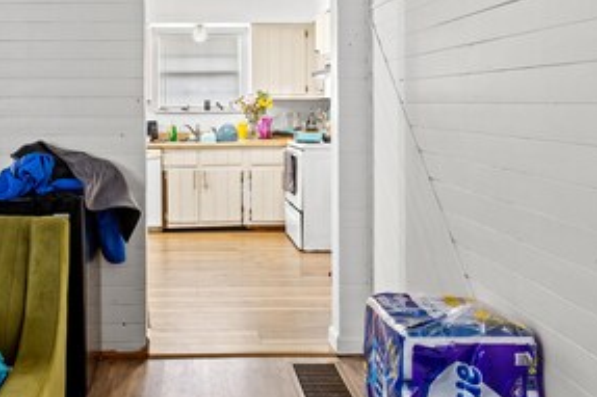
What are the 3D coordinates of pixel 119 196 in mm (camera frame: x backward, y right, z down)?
(-3156, -879, -11)

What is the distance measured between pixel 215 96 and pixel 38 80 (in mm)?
4006

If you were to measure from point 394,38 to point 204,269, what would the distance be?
2.69 m

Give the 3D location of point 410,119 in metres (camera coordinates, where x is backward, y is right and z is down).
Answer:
(-2.85, 0.45, -0.34)

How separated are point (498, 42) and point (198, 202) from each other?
4798mm

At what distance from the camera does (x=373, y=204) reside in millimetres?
3567

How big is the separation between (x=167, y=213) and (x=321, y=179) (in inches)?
66.5

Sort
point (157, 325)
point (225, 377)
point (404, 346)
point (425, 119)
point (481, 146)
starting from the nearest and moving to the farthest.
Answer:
1. point (404, 346)
2. point (481, 146)
3. point (425, 119)
4. point (225, 377)
5. point (157, 325)

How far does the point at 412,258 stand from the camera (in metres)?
2.93

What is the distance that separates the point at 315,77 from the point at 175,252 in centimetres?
258

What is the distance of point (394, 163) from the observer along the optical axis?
3.12 meters

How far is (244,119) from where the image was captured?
7139 mm

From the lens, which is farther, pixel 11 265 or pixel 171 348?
pixel 171 348

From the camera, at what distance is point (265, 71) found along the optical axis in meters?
6.98

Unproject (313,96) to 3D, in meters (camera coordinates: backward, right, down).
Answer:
(-7.08, 0.13, -1.10)

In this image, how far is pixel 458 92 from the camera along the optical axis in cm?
234

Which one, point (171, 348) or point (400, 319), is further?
point (171, 348)

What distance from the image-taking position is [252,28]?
22.6ft

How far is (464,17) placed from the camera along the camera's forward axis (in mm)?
2263

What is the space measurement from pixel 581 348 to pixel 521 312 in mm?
275

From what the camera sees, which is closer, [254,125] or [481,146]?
[481,146]

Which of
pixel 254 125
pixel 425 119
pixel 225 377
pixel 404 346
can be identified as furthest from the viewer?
pixel 254 125

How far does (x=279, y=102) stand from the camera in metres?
7.21
